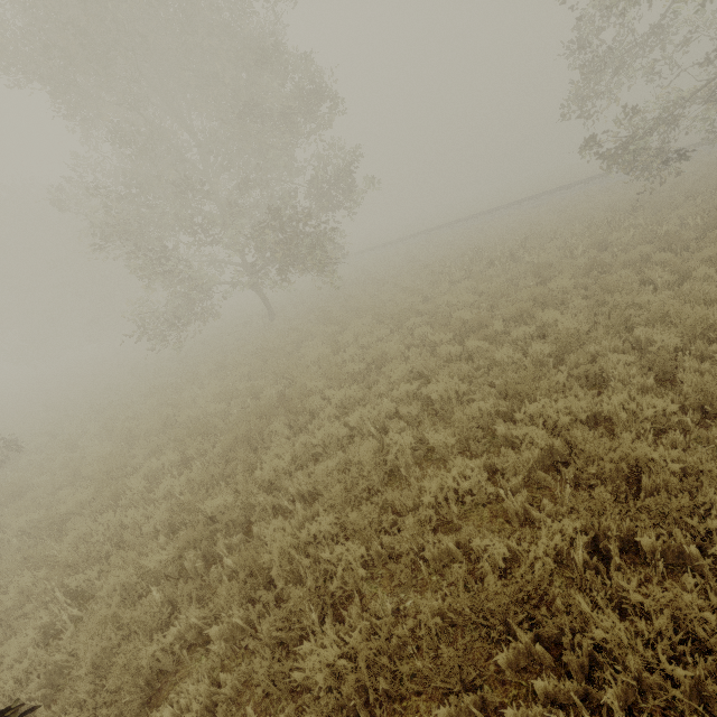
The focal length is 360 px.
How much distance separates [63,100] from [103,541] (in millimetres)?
16394

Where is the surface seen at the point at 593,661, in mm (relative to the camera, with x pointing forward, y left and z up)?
(2885, -1889, -2439)

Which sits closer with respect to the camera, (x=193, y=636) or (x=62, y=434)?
(x=193, y=636)

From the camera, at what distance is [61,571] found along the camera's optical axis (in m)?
5.48

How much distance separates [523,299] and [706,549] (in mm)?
7093

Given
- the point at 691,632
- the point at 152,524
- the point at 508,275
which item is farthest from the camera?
the point at 508,275

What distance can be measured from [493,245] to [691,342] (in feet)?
43.1

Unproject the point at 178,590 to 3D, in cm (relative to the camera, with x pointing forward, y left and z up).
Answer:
(482, 242, -312)

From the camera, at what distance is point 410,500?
15.9ft

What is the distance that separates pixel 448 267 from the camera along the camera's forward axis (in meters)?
15.7

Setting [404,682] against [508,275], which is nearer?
[404,682]

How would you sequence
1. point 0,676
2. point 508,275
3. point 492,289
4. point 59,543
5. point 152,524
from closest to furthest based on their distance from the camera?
1. point 0,676
2. point 152,524
3. point 59,543
4. point 492,289
5. point 508,275

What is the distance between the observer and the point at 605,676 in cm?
266

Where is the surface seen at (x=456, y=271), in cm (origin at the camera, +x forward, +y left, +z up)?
(1435, -392, 348)

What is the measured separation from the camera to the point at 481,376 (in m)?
7.37

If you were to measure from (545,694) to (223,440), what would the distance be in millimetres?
6420

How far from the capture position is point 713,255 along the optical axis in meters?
8.05

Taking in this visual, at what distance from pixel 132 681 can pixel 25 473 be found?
10.3 meters

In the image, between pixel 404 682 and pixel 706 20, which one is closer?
pixel 404 682

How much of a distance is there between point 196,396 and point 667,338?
41.3 ft

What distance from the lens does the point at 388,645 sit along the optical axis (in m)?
3.32

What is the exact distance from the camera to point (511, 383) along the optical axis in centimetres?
571

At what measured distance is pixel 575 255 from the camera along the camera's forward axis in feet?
38.5
